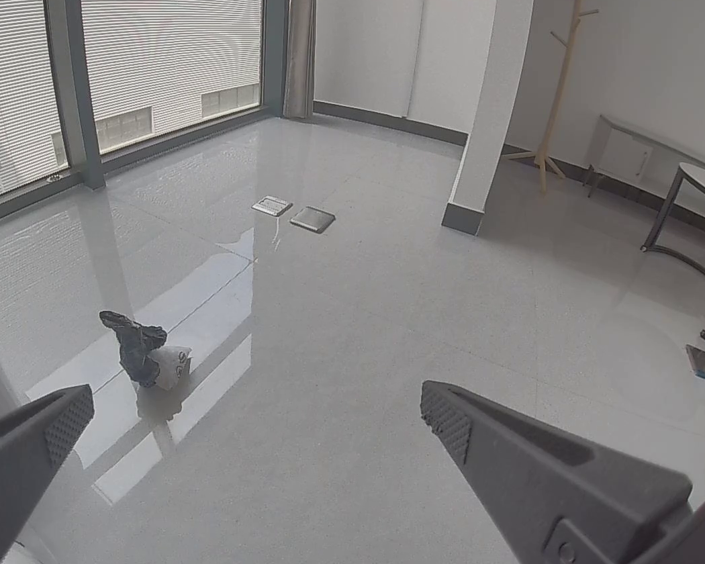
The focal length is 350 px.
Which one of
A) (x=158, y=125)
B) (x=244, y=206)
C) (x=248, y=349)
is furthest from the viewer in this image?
(x=158, y=125)

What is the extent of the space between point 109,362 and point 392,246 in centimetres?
87.7

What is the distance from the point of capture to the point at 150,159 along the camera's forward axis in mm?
1380

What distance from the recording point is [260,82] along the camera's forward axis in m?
2.067

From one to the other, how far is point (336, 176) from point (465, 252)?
660 millimetres

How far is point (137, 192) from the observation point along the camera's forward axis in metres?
1.134

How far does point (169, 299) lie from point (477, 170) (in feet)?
3.453

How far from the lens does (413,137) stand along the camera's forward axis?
7.263 ft

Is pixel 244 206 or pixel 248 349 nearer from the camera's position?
pixel 248 349

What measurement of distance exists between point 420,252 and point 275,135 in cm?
124.3

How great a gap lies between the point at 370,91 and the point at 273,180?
1315 millimetres

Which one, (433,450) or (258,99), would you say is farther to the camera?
(258,99)

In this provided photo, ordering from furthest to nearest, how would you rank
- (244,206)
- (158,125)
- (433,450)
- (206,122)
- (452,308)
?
(206,122)
(158,125)
(244,206)
(452,308)
(433,450)

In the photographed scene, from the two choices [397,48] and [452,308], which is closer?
[452,308]

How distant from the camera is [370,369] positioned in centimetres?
76.1

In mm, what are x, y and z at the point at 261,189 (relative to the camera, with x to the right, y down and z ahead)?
(-352, -365, 1306)

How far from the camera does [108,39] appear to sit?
3.167ft

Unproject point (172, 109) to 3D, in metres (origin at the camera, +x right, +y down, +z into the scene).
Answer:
(-0.905, -0.889, 1.482)

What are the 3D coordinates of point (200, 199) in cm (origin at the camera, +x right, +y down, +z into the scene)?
(-55.4, -29.7, 116.6)

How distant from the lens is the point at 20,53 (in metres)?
0.666

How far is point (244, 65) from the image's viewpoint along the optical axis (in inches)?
73.02

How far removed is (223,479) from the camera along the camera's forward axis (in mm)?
518

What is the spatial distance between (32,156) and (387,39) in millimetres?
2173
